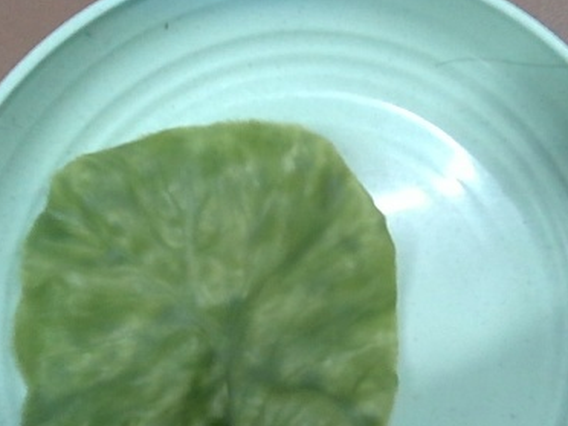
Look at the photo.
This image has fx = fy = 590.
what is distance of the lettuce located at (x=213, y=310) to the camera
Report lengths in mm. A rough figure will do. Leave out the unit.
152
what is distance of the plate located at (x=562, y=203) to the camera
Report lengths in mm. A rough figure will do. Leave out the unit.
162
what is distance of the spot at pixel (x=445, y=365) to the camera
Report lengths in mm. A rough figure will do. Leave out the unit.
160
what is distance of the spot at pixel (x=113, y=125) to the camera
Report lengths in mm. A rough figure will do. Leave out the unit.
165
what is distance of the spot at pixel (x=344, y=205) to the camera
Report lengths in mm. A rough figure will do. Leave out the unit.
155
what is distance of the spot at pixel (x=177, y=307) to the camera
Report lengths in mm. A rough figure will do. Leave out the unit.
154
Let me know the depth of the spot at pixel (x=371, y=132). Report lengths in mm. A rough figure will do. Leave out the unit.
170
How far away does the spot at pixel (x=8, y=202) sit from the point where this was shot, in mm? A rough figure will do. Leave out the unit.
157
